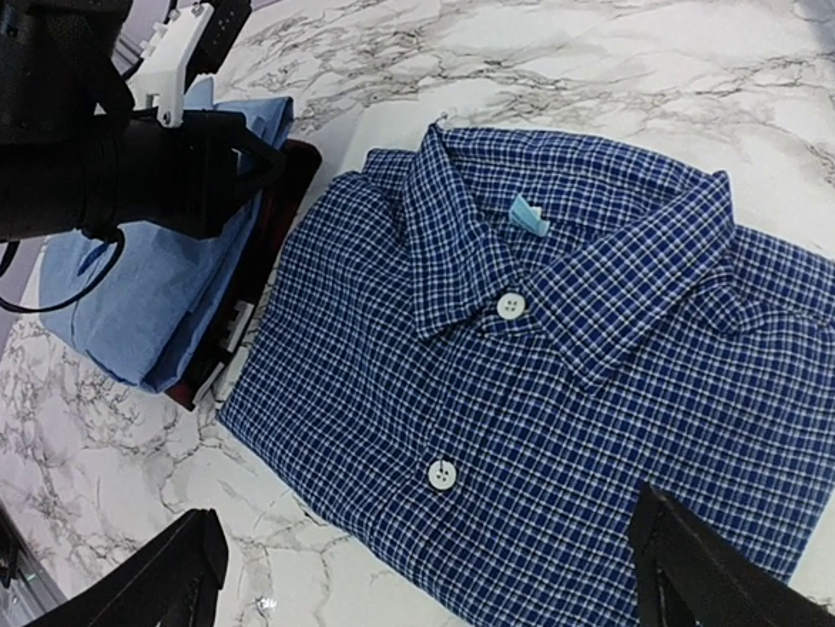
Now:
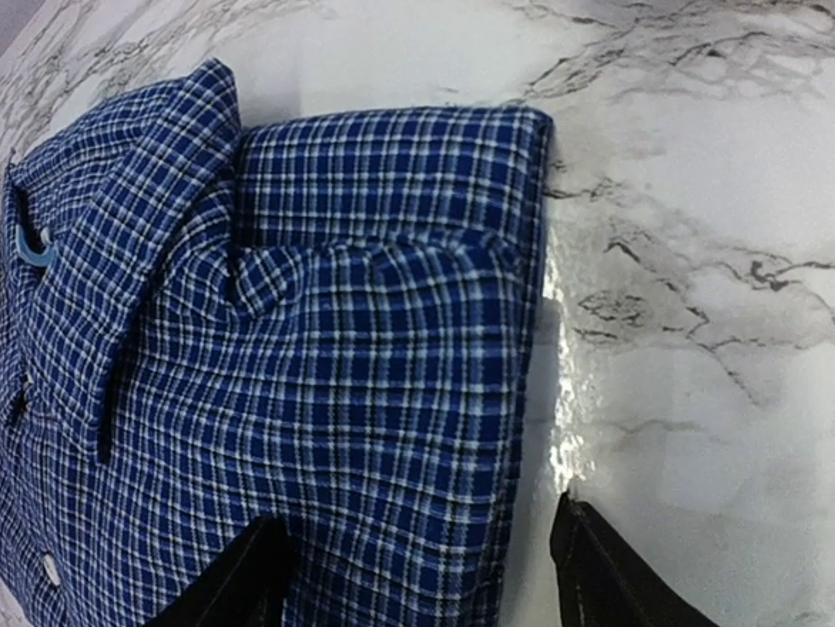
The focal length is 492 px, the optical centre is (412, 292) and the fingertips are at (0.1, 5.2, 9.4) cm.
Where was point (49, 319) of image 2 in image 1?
[583, 283]
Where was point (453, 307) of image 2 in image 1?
out of view
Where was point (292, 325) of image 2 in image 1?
[769, 345]
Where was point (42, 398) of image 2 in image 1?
[548, 336]
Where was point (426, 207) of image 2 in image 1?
[828, 310]
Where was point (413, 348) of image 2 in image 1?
[830, 372]
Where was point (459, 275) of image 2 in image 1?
out of view
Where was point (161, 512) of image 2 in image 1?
[658, 432]
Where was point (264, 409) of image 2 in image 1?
[754, 382]
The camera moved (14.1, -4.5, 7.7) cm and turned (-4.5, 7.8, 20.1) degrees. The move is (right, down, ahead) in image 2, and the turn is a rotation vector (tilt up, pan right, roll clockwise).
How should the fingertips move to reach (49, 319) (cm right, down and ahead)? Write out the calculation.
Same point in image 1: (583, 283)
Lens distortion: too large to triangulate
Estimated depth ≈ 11.7 cm
Right of the camera ≈ -10.7 cm
Down from the camera ≈ 0.8 cm
Offset = (right, down, depth) − fingertips = (-10.7, 0.8, 11.7) − (0.1, 5.2, 9.4) = (-10.8, -4.4, 2.3) cm
Is that point where the fingertips would close? no
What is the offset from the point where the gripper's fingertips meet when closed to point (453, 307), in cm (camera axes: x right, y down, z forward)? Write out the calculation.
Same point in image 1: out of view, so can't triangulate
Estimated depth ≈ 8.0 cm
Right of the camera = (x − centre x) × depth / focal length = (453 − 412) × 8.0 / 492 = 0.7 cm
Down from the camera = (y − centre y) × depth / focal length = (307 − 292) × 8.0 / 492 = 0.2 cm
Offset = (right, down, depth) − fingertips = (0.7, 0.2, 8.0) − (0.1, 5.2, 9.4) = (0.6, -5.0, -1.4) cm
Is that point where the fingertips would close? no
